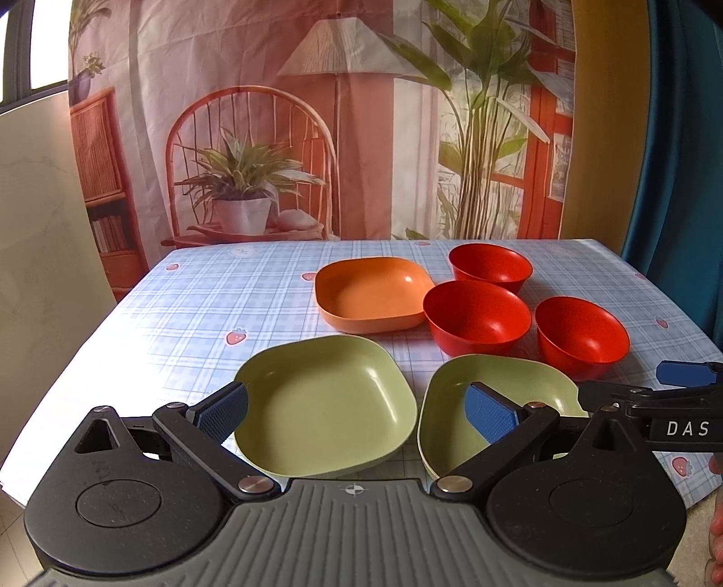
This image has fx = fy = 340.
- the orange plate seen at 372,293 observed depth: 43.9cm.
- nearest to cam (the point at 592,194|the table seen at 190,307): The table seen at 190,307.
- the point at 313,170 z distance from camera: 63.4cm.
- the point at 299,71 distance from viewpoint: 52.0cm.
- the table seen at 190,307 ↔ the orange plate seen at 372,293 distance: 24.9cm.
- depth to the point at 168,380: 31.0cm.
